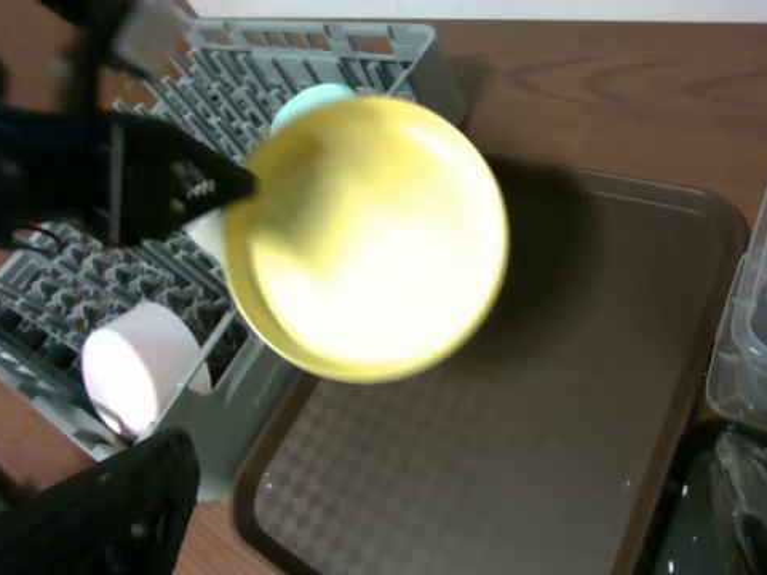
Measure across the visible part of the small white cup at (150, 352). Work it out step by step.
Physical span ≈ 9.6 cm
Opposite edges: (94, 403), (183, 323)
Span in the image = √((183 - 94)² + (403 - 323)²) = 120 px
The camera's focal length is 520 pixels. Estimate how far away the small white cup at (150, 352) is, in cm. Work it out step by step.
Distance from the camera = focal length · physical span / span in the image = 520 · 9.6 / 120 = 41.6 cm
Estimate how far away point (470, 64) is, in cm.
63.8
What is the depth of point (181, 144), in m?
0.281
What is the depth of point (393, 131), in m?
0.352
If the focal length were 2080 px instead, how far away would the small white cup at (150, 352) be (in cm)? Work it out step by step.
Distance from the camera = focal length · physical span / span in the image = 2080 · 9.6 / 120 = 166.4 cm
